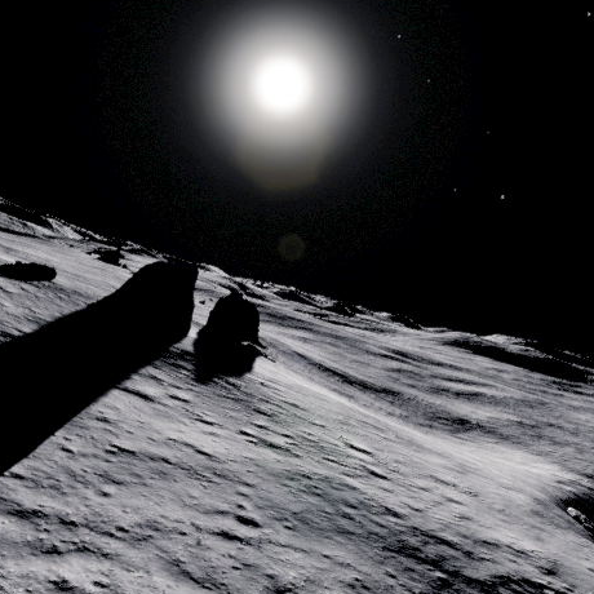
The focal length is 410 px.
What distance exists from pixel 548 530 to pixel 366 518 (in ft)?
38.1

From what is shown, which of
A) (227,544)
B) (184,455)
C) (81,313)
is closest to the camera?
(227,544)

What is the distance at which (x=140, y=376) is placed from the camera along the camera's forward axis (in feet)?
72.1

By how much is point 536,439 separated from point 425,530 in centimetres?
7193

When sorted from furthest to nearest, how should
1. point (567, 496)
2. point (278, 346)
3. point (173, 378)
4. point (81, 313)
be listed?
1. point (278, 346)
2. point (567, 496)
3. point (81, 313)
4. point (173, 378)

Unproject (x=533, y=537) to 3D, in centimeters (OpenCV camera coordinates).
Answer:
(1035, 1059, 1820)

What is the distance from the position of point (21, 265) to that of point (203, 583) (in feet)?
120

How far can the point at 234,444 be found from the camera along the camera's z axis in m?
17.2

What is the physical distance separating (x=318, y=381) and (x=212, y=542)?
49.9 m

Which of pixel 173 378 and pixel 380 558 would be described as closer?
pixel 380 558

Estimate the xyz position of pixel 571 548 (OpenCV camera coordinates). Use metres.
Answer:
(12.21, 11.25, 18.56)

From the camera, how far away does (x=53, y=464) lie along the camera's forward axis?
12.0 m

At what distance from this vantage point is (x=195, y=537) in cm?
1078

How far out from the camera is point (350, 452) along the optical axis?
21.0m

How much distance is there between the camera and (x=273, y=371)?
3996 cm

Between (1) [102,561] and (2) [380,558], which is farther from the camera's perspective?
(2) [380,558]

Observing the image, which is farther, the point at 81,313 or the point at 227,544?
the point at 81,313

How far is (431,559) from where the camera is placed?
1347 cm

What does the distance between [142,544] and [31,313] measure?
20451mm

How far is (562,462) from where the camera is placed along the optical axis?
6280 centimetres

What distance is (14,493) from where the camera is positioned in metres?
10.3

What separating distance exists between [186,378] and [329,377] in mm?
48872

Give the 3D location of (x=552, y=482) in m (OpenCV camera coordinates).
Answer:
(28.69, 21.04, 46.84)
